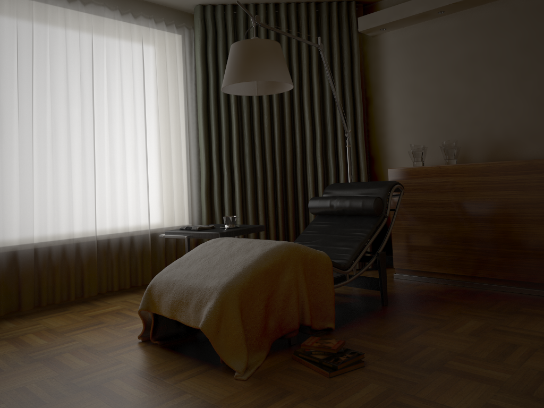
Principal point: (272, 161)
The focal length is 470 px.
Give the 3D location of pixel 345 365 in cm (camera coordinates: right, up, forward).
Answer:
(32, -88, 202)

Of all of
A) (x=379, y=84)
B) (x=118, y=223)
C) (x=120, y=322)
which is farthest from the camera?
(x=379, y=84)

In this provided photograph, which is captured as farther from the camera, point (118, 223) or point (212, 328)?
point (118, 223)

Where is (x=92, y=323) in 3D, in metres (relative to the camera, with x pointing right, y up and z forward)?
(-1.12, -1.01, 2.92)

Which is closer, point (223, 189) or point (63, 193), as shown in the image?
point (63, 193)

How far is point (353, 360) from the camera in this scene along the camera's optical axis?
6.73 ft

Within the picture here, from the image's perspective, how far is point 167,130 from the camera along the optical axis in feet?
13.5

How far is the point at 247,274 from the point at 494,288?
79.6 inches

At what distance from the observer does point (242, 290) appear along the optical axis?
2.16 meters

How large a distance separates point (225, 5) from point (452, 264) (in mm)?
2950

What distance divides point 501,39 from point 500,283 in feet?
6.08

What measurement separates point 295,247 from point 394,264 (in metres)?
1.66

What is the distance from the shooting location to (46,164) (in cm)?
336

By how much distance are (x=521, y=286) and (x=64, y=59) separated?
363cm

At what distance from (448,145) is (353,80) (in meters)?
1.14

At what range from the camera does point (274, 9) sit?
170 inches

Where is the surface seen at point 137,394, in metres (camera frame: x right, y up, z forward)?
(-0.54, -0.94, 1.89)

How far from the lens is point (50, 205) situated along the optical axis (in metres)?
3.37

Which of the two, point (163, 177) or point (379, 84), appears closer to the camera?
point (163, 177)

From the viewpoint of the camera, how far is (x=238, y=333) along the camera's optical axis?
2.07 metres

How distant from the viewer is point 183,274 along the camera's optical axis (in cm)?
238

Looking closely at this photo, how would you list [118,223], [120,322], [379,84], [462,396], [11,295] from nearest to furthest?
[462,396] → [120,322] → [11,295] → [118,223] → [379,84]

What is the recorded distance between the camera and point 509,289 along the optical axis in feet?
10.6
